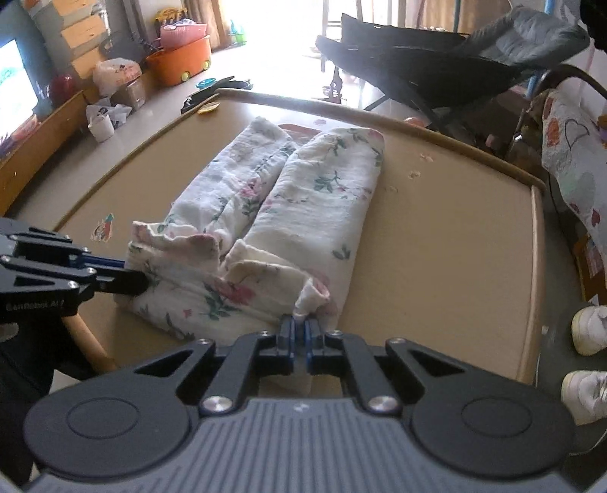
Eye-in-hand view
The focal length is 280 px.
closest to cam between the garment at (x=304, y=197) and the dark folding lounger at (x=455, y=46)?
The garment, by the look of it.

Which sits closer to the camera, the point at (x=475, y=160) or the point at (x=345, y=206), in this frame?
The point at (x=345, y=206), by the look of it.

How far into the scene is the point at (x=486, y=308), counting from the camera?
That's 6.7 inches.

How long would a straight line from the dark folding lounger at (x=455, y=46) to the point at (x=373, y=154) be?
Roughly 39.2 inches.

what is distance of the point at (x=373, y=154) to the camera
Estimated at 9.3 inches.

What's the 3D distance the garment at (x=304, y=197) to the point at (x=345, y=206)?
Close to 1.2 inches.

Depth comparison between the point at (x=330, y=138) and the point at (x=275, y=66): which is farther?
That's the point at (x=275, y=66).

